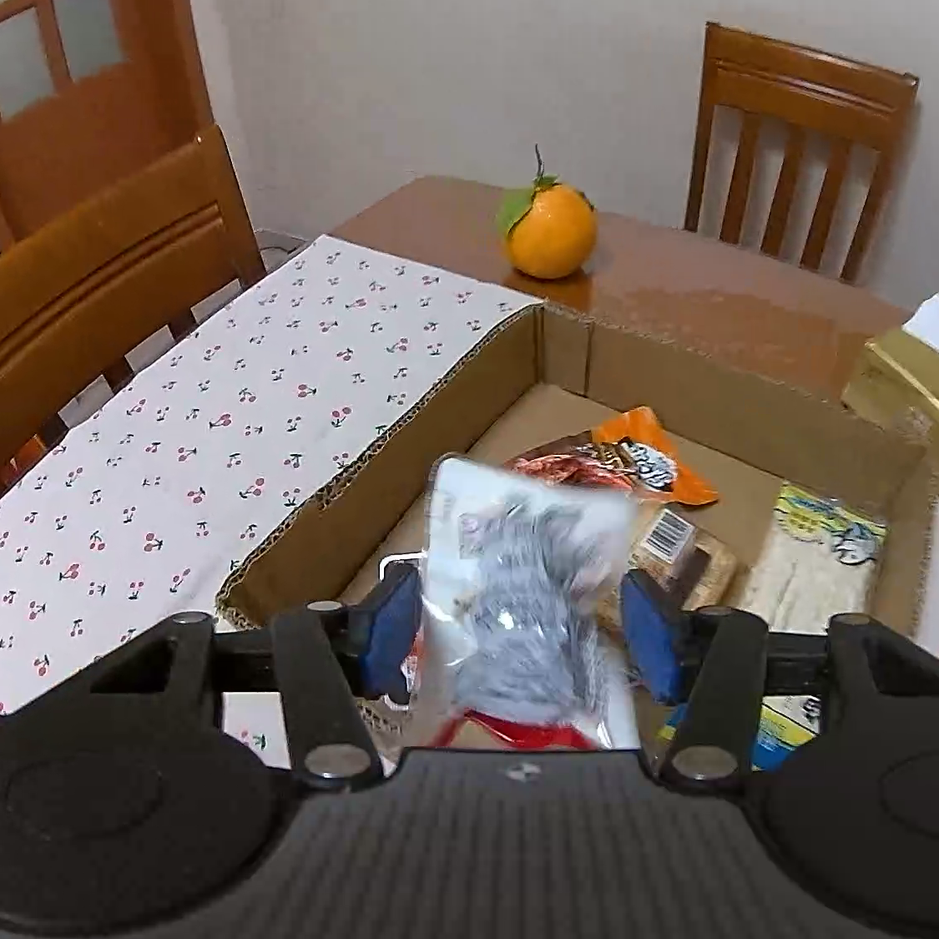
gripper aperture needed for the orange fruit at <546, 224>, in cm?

8.3

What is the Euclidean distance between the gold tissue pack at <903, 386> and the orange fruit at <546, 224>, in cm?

29.0

